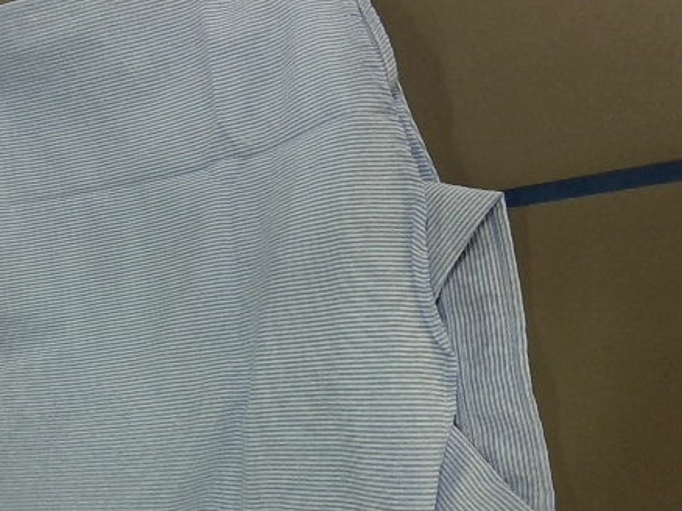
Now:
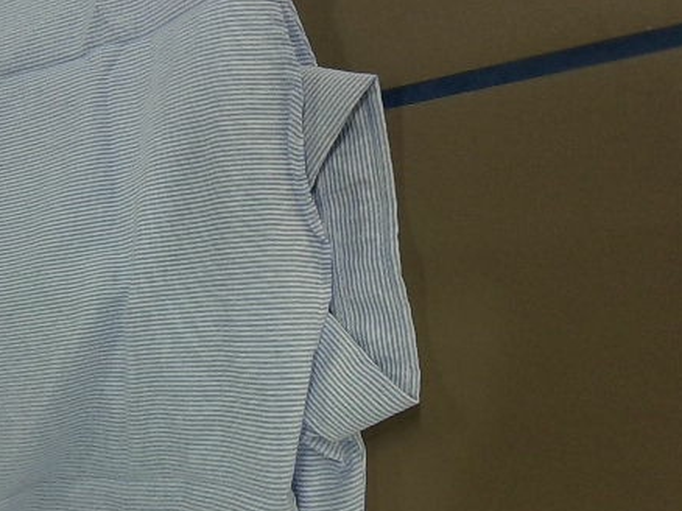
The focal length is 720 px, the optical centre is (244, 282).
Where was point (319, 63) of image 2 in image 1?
[442, 178]
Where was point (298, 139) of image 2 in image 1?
[422, 252]
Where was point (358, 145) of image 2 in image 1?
[484, 260]
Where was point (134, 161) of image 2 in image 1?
[254, 269]
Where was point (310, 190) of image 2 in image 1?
[435, 303]
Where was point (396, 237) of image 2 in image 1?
[525, 352]
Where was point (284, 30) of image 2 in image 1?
[406, 148]
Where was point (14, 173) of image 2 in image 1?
[135, 277]
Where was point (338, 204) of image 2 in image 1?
[463, 317]
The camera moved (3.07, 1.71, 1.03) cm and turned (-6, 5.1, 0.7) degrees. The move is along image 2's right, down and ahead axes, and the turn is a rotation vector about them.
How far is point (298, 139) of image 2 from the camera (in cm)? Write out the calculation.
Match in image 1: (422, 252)
Lens distortion: small
With the camera's turn undone = (422, 252) rotated by (6, -5.1, -0.7) degrees = (356, 175)
Shift in x = 356 - 298 = 58 px
Pixels from centre = 356 - 244 = 112 px
Depth = (focal length × move right - pixels from centre × move ahead) / shift = (720 × 3.07 - 112 × 1.03) / 58 = (2210.4 - 115.36) / 58 = 2095.04 / 58 = 36.1 cm
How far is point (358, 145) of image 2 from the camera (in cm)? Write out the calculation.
Match in image 1: (484, 260)
Lens distortion: small
With the camera's turn undone = (484, 260) rotated by (6, -5.1, -0.7) degrees = (416, 183)
Shift in x = 416 - 358 = 58 px
Pixels from centre = 416 - 244 = 172 px
Depth = (focal length × move right - pixels from centre × move ahead) / shift = (720 × 3.07 - 172 × 1.03) / 58 = (2210.4 - 177.16) / 58 = 2033.24 / 58 = 35.1 cm
